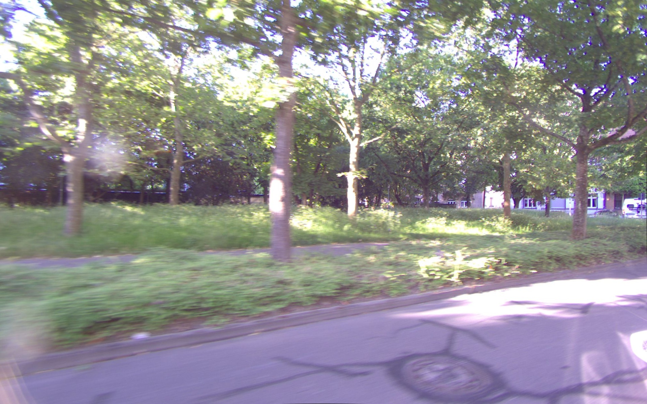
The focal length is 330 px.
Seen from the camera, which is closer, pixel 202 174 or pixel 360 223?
pixel 360 223

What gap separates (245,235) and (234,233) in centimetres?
39

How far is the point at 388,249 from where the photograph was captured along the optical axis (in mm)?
7341

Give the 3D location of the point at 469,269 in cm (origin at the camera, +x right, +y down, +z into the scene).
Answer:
(295, 128, 680)

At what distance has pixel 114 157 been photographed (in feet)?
48.7

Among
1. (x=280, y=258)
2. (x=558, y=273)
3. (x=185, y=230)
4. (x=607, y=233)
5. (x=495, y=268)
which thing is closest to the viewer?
(x=280, y=258)

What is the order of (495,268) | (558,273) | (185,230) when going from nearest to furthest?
(495,268), (558,273), (185,230)

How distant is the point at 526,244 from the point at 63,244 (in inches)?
442

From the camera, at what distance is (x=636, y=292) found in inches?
246

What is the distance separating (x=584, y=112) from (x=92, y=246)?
1390 cm

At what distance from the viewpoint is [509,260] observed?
24.7 feet

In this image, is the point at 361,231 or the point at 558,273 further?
the point at 361,231

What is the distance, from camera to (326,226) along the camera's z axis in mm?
11823

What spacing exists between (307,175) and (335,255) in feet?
35.7

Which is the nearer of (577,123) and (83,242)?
(83,242)

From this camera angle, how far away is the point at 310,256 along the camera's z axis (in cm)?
702

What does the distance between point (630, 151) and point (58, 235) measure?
2639cm

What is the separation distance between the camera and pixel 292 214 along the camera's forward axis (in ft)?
41.5

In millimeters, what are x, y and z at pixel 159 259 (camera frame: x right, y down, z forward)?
(-2861, 914, 5720)

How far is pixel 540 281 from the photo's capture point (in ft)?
23.5

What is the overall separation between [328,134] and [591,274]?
13.6m

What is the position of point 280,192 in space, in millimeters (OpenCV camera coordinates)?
(-813, -215, 5970)

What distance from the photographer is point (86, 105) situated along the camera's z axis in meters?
9.36
